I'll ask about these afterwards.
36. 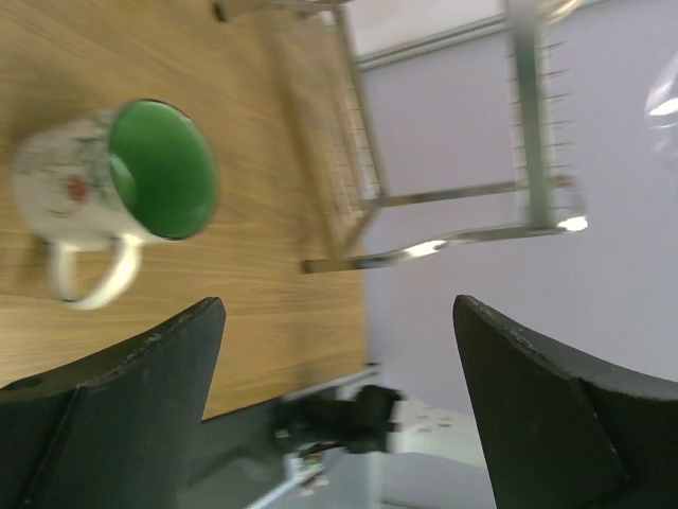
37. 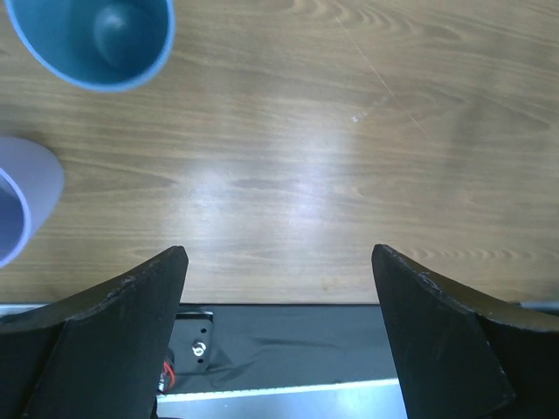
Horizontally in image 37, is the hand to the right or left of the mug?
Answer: right
